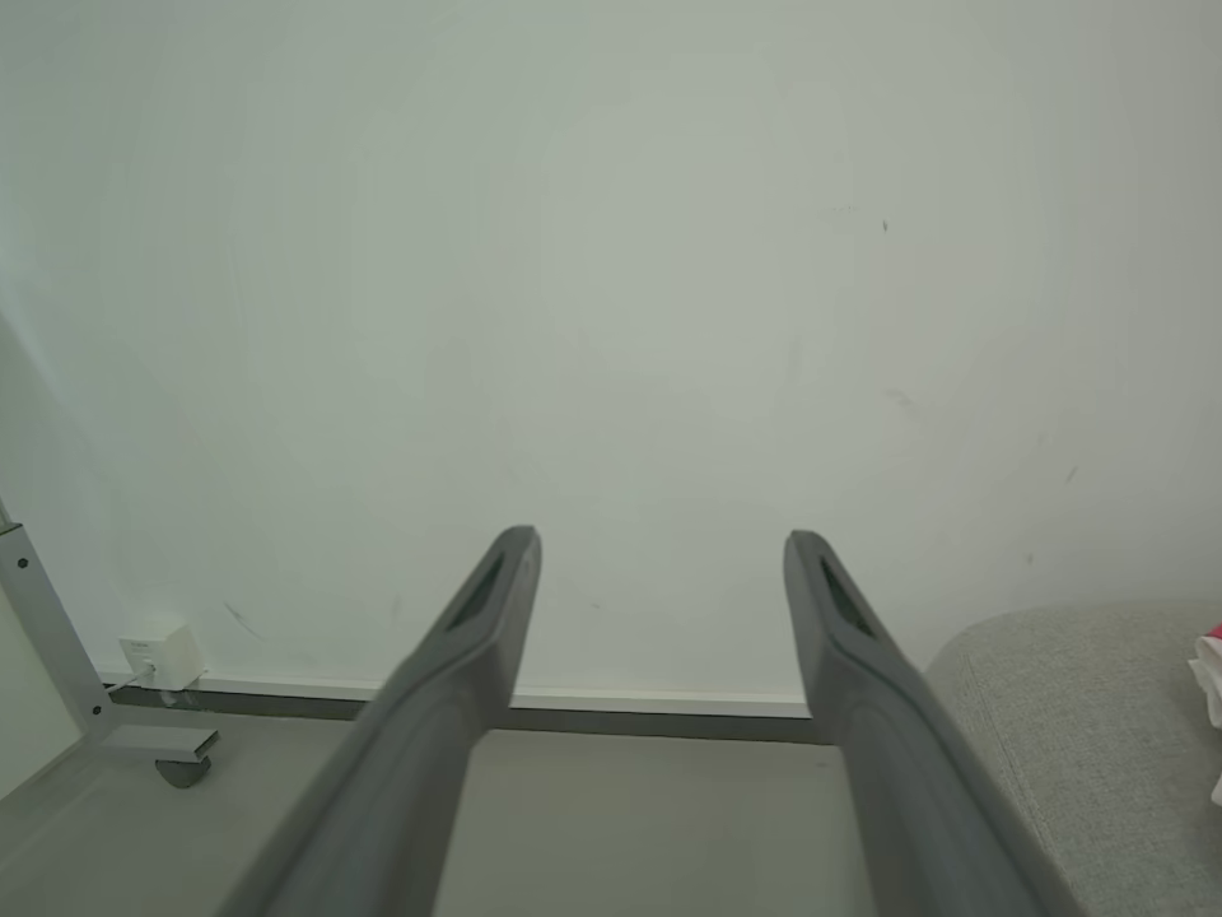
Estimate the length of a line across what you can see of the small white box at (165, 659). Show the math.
True size ~ 9.7 cm
Edges: (131, 668), (199, 652)
Apparent size = sqrt((199 - 131)**2 + (668 - 652)**2) = 70 px
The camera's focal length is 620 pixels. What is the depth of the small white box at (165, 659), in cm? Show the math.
Depth = focal length * true size / apparent size = 620 * 9.7 / 70 = 85.9 cm
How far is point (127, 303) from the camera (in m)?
0.714
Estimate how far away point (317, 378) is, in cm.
70.7
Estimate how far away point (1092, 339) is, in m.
0.544
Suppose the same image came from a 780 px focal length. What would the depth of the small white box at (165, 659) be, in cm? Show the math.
Depth = focal length * true size / apparent size = 780 * 9.7 / 70 = 108.1 cm
